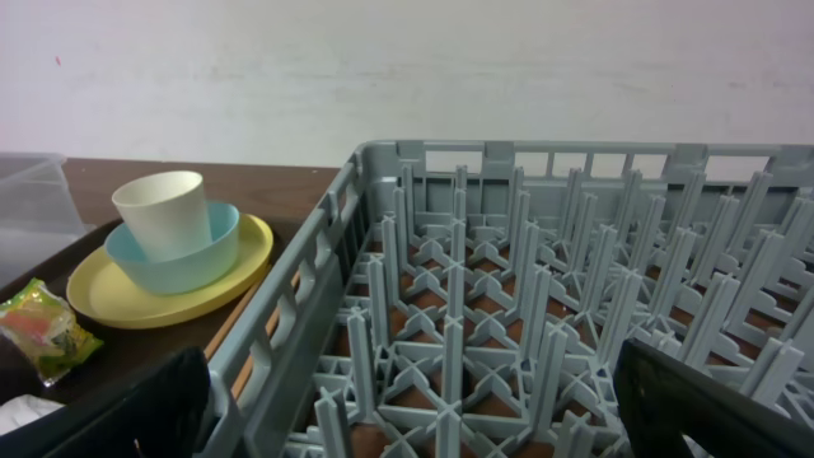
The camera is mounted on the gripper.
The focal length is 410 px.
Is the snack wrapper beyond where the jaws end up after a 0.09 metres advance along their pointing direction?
Yep.
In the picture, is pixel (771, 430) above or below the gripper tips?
Below.
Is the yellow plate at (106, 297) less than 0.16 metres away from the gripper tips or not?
Nope.
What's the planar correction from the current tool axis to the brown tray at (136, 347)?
Left: 0.217 metres, down: 0.155 metres.
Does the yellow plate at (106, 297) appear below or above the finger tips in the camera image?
Above.
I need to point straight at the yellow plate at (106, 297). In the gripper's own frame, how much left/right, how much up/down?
Left: 0.275 metres, down: 0.144 metres.
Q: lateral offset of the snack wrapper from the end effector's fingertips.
Left: 0.319 metres.
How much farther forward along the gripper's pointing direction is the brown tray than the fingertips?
0.187 metres.
